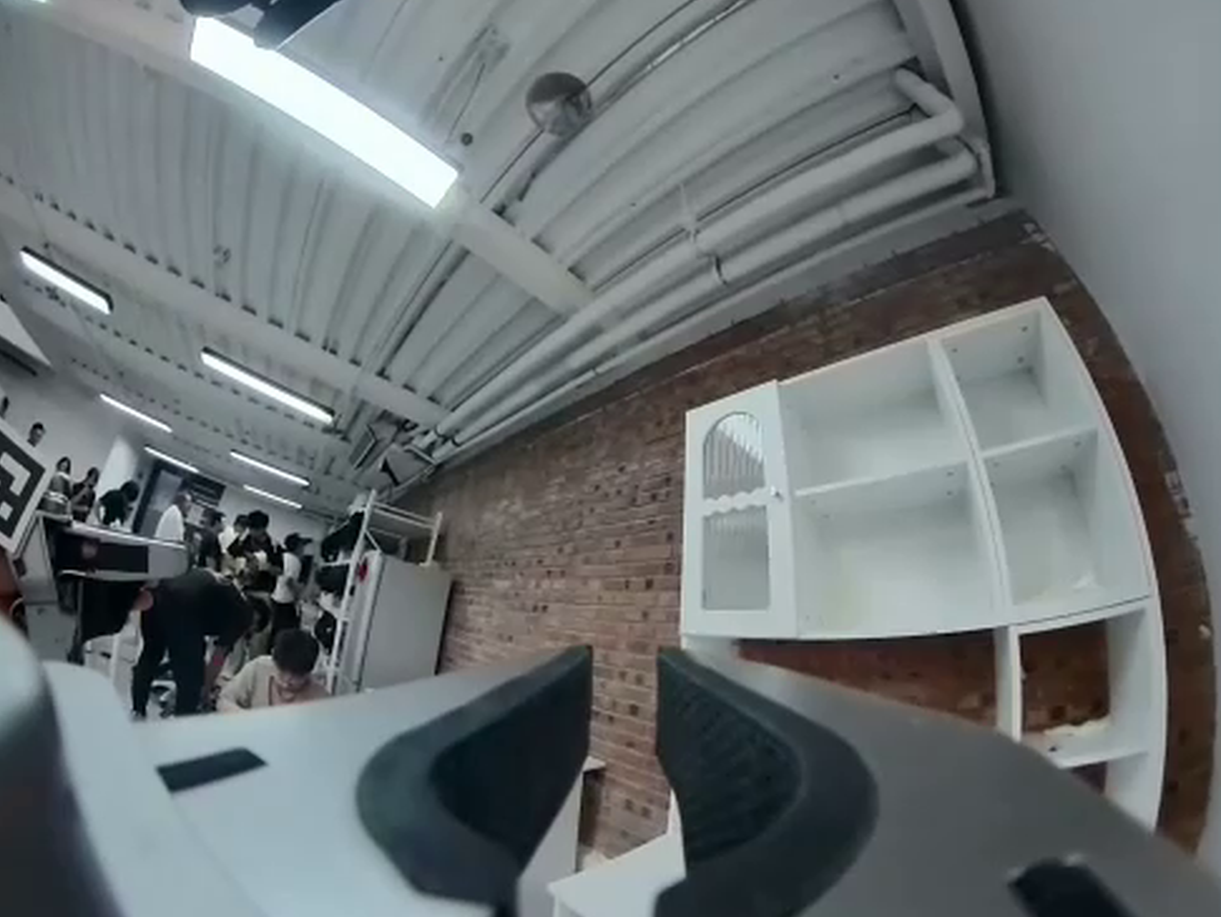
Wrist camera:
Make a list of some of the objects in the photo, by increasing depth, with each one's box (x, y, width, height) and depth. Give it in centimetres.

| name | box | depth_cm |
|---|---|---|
| white ceiling pipe | [442, 191, 548, 271] | 155.9 |
| white refrigerator | [332, 550, 120, 143] | 223.2 |

